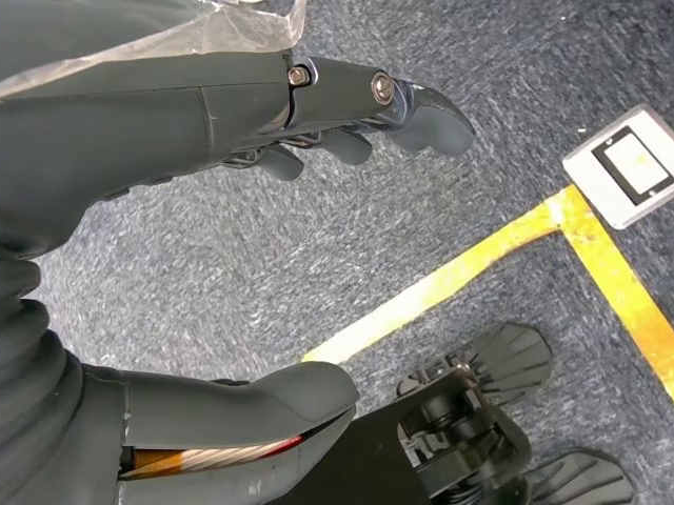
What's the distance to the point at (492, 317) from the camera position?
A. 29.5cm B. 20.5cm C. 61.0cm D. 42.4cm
C

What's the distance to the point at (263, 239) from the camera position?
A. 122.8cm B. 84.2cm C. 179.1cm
B

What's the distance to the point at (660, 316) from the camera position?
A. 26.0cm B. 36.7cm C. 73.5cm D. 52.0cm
D

